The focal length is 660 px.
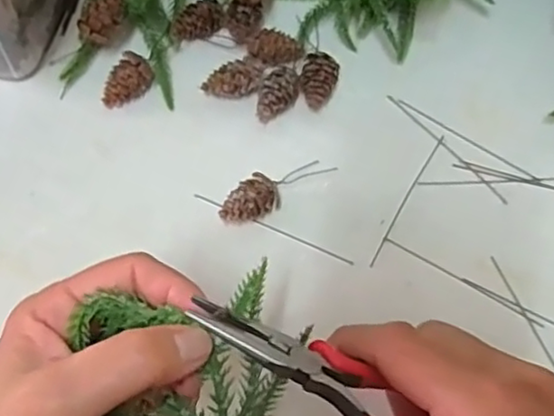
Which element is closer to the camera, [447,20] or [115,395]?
[115,395]

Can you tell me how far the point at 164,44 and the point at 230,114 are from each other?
0.06 m

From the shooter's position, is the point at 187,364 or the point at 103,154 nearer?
the point at 187,364

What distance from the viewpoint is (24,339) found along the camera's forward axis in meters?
0.23

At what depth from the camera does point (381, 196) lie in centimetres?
39.7

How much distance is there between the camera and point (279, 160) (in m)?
0.41

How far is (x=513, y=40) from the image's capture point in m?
0.45

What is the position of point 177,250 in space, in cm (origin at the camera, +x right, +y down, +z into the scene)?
(-5.7, 2.4, 37.1)

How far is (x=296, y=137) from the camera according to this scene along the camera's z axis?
0.41 m

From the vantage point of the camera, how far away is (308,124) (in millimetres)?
416

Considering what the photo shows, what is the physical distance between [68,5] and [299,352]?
0.31 m

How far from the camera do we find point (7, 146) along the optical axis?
1.296 ft

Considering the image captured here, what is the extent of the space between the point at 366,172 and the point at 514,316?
0.12 meters

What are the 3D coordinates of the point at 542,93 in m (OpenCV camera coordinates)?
(0.172, -0.074, 0.431)

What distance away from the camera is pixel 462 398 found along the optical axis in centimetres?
21.6

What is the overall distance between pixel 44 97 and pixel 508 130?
11.50 inches

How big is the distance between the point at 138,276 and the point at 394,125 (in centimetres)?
22.4

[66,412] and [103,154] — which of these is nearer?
[66,412]

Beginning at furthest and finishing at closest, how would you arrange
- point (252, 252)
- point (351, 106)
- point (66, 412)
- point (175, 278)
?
point (351, 106) → point (252, 252) → point (175, 278) → point (66, 412)

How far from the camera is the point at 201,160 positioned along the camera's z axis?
0.40 metres

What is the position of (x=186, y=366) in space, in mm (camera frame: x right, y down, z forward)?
(-31, 54, 224)

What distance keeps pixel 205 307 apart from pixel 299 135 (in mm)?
200

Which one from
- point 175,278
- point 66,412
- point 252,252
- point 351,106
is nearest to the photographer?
point 66,412
